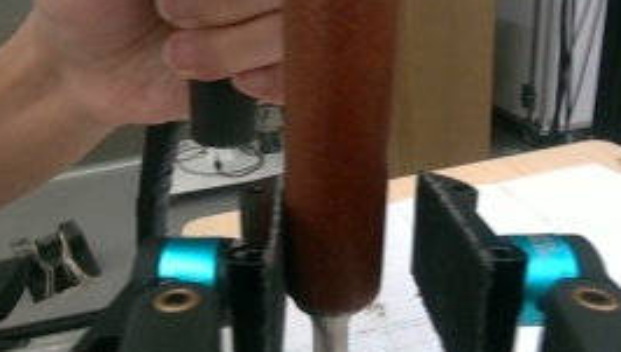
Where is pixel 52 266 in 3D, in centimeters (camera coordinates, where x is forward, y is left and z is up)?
(178.6, 92.7, -32.7)

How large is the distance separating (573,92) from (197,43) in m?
1.303

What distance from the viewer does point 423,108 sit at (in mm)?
1995

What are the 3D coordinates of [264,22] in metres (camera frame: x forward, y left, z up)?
(0.186, 0.017, 0.056)

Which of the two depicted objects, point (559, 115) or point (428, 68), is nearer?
point (559, 115)

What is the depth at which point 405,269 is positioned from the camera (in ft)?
1.538

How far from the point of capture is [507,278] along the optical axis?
78 mm

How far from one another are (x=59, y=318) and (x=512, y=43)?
6.669 ft

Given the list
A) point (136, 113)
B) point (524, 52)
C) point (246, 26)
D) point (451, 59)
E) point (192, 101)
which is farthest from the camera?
point (524, 52)

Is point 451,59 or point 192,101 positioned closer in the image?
point 192,101

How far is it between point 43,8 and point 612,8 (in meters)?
1.426

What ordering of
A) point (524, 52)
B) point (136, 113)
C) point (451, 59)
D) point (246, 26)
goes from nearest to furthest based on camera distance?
point (246, 26) → point (136, 113) → point (451, 59) → point (524, 52)

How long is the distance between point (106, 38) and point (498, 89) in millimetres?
2374

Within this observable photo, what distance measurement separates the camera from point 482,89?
2.000m

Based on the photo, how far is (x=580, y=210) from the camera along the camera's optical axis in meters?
0.525

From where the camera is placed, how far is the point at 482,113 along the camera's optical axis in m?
2.035

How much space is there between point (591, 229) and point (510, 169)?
175mm

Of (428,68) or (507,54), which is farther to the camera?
(507,54)

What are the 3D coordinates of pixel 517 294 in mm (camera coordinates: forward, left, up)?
(78, -32, -18)

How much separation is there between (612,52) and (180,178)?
1611 mm

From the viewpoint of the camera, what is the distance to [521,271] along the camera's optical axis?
77 millimetres

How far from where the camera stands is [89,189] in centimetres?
258.4

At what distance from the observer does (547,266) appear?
0.081 metres
